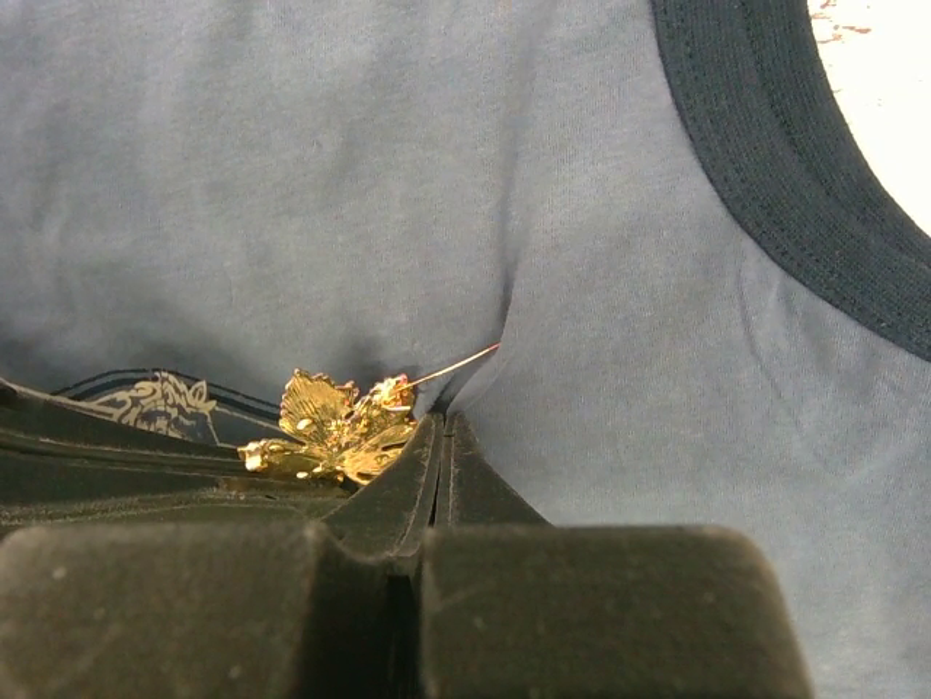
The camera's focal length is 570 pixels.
For alignment with the brooch at (332, 430), the direction of travel is left.
The approach-axis offset between the TCP and the clothing at (290, 176) is 1.6 in.
Laterally, the clothing at (290, 176) lies away from the gripper tips by 1.4 in left.
